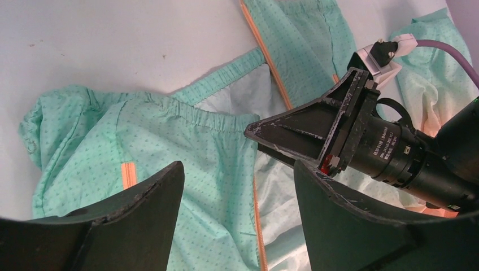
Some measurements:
<question>fingertips to the teal fabric located at (314,35), forward component along the tool axis only?</question>
<answer>To be level with the teal fabric located at (314,35), the gripper must still advance 24.2 centimeters.</answer>
<question>How far is the teal fabric located at (314,35) displaced sideways from the gripper fingers?</question>
<answer>Compared with the fingertips, the teal fabric located at (314,35) sits off to the side by 10.6 centimeters right.</answer>
